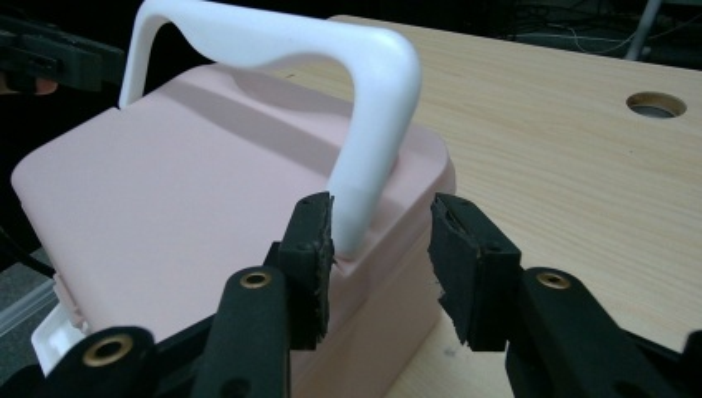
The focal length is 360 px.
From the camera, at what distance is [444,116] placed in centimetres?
41.5

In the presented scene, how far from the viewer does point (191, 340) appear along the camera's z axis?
0.063 meters

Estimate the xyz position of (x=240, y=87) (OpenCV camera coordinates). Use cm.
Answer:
(-7.0, -7.1, 23.0)

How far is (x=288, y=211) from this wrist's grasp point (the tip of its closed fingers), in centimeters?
5.4

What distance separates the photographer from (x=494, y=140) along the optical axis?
375 millimetres

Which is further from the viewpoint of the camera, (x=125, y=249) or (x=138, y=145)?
(x=138, y=145)

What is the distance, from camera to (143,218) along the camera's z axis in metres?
0.167

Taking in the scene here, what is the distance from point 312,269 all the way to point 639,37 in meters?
1.812

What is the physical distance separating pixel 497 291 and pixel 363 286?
0.253ft

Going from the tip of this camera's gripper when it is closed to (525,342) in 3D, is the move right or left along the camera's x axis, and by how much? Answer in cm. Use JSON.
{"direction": "right", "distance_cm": 2.6}

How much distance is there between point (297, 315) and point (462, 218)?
0.044 meters

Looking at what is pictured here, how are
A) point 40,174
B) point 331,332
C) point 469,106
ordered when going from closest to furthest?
1. point 331,332
2. point 40,174
3. point 469,106

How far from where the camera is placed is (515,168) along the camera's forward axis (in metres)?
0.342

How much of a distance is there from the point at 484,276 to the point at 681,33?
7.055 ft

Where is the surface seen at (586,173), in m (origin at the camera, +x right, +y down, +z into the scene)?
(0.214, -0.023, 0.324)

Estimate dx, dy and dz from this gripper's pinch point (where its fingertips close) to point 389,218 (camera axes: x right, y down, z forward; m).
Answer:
(0.008, 0.002, 0.038)

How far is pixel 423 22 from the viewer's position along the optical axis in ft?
5.241

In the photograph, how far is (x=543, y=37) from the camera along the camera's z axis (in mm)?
1750

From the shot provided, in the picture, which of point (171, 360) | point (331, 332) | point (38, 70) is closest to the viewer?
point (171, 360)

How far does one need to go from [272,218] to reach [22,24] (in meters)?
0.239

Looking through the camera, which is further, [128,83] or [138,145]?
[128,83]

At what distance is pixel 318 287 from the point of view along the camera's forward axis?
74 mm

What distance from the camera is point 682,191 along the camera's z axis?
293mm

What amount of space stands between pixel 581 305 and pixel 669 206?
0.312 metres

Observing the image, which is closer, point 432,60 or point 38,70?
point 38,70

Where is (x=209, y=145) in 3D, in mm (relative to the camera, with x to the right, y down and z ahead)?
(-77, -29, 196)

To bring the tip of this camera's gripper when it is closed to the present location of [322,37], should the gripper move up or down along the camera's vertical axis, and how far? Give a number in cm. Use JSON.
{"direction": "up", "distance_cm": 6.5}
